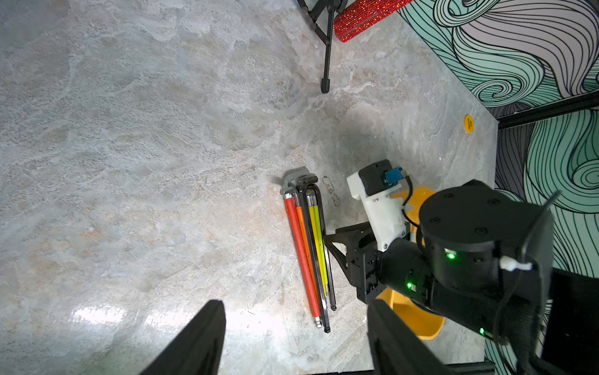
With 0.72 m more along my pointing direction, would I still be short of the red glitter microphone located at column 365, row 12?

No.

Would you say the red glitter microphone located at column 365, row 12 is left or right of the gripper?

The answer is right.

